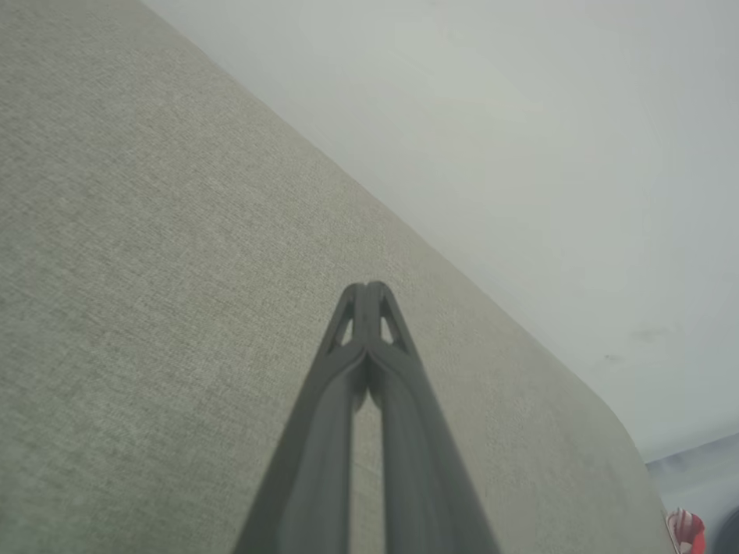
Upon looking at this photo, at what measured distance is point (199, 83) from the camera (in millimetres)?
313

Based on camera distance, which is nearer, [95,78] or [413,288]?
[95,78]

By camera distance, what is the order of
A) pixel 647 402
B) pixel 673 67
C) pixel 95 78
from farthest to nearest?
1. pixel 647 402
2. pixel 673 67
3. pixel 95 78

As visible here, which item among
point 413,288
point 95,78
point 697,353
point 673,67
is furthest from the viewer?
point 697,353

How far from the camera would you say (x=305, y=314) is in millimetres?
235

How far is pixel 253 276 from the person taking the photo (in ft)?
0.74

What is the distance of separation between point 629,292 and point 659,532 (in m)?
0.45

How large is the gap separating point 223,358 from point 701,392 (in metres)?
1.14

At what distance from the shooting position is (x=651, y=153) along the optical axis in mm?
557

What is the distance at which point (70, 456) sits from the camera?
13.2 centimetres

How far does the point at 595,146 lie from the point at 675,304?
0.40 metres

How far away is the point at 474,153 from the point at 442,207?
4.02 inches

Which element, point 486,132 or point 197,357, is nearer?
point 197,357

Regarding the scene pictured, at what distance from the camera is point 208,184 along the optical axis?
245 millimetres

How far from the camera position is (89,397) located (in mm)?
144

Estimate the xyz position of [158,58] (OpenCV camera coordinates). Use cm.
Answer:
(-16.6, -17.3, 29.8)

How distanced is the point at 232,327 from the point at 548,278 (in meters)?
0.66

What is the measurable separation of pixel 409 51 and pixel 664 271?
60.5cm

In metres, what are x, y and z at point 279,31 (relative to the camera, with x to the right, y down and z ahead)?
(-0.122, -0.336, 0.512)

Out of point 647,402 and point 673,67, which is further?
point 647,402

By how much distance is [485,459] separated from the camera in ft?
0.88

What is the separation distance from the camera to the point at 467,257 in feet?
2.29

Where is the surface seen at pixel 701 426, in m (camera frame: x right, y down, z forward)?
(0.877, 0.398, 0.958)
